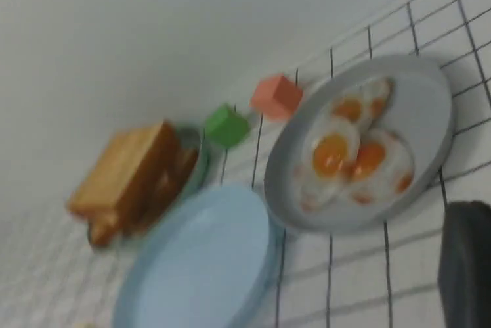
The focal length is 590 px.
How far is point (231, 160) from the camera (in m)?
0.649
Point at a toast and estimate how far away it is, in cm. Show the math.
Location: (116, 187)
Edge pixels: (100, 214), (165, 121)
Size in pixels = sqrt((165 - 100)^2 + (214 - 121)^2) = 113 px
Real size: about 12.2 cm
Distance = focal length * real size / size in pixels = 590 * 12.2 / 113 = 63.7 cm
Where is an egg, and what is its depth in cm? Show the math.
Location: (332, 141)
Edge pixels: (309, 211), (340, 118)
Size in pixels = sqrt((340 - 309)^2 + (211 - 118)^2) = 98 px
Real size: about 8.3 cm
Distance = focal length * real size / size in pixels = 590 * 8.3 / 98 = 50.0 cm
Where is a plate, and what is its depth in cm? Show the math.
Location: (417, 116)
Edge pixels: (271, 214), (448, 84)
Size in pixels = sqrt((448 - 271)^2 + (214 - 84)^2) = 220 px
Real size: about 18.1 cm
Distance = focal length * real size / size in pixels = 590 * 18.1 / 220 = 48.5 cm
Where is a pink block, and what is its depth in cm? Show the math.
Location: (276, 96)
Edge pixels: (264, 115), (289, 80)
Size in pixels = sqrt((289 - 264)^2 + (115 - 80)^2) = 43 px
Real size: about 4.6 cm
Distance = focal length * real size / size in pixels = 590 * 4.6 / 43 = 63.1 cm
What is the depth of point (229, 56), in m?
0.688
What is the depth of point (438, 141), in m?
0.445
